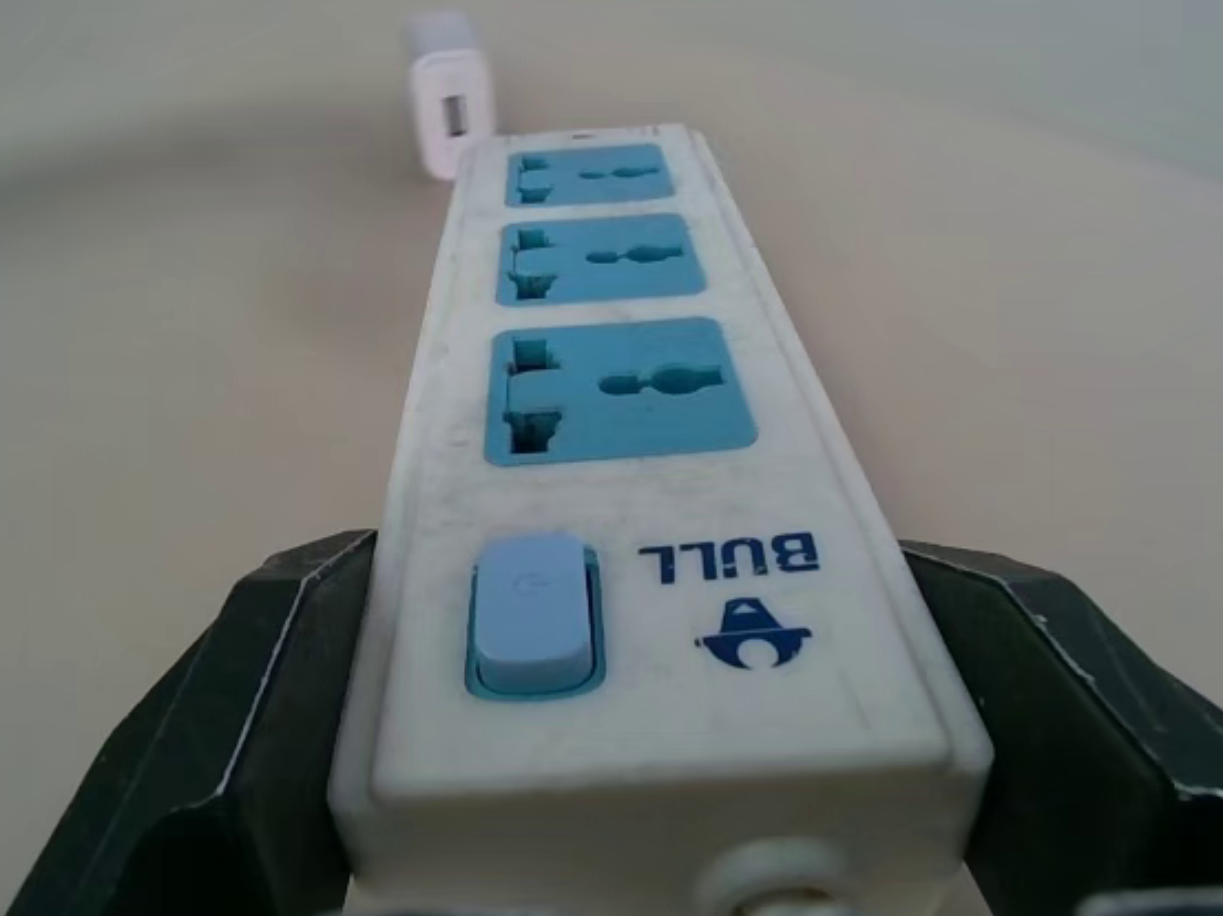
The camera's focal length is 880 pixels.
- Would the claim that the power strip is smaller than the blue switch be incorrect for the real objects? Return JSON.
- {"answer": "yes"}
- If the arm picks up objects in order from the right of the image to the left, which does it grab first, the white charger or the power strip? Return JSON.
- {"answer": "the power strip"}
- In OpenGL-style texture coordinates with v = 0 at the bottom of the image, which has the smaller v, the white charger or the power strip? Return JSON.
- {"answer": "the power strip"}
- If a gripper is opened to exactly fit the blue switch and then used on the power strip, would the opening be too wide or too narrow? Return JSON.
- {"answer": "too narrow"}
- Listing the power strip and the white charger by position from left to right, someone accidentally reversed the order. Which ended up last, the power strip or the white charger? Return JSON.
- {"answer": "the white charger"}
